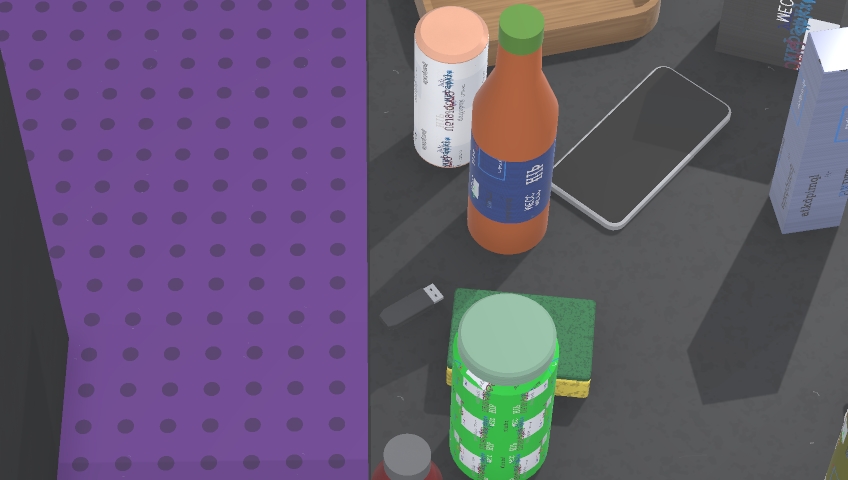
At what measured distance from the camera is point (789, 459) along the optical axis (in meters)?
1.51

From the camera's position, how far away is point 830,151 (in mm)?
1542

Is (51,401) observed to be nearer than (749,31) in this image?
No

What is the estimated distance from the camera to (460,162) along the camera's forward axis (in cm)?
164.5

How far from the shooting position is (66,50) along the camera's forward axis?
2737 mm

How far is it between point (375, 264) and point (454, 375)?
0.20 meters

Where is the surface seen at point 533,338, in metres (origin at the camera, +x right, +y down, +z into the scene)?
(0.070, 0.063, 1.393)

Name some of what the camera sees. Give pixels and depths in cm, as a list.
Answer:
- box (815,139): 152.6 cm
- bottle (513,140): 149.4 cm

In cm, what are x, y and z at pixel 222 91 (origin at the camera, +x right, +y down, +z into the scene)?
(-25.0, -18.4, 270.3)

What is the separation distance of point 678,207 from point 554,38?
0.568ft

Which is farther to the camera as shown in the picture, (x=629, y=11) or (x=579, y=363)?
(x=629, y=11)

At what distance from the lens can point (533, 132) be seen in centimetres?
149.3

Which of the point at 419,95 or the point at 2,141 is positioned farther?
the point at 2,141

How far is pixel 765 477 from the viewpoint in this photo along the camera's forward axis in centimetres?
150.6

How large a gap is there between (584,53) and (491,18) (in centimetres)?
8.0

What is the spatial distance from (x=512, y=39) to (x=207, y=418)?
1106mm

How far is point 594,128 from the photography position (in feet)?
5.46

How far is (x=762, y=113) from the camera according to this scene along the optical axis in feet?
5.53
